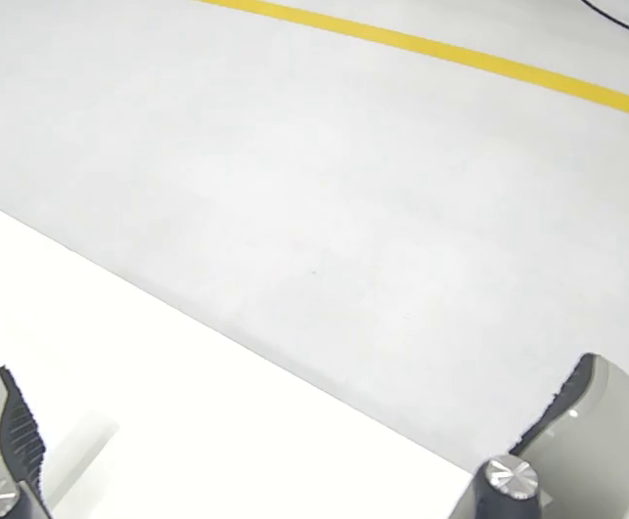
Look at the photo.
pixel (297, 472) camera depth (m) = 0.31
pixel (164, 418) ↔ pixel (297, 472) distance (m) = 0.11
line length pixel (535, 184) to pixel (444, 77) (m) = 0.54
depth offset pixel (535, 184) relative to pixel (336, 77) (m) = -0.33
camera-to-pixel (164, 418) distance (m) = 0.33
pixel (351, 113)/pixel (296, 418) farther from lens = pixel (351, 113)
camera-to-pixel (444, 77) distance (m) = 1.69
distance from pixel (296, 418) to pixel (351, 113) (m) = 1.37
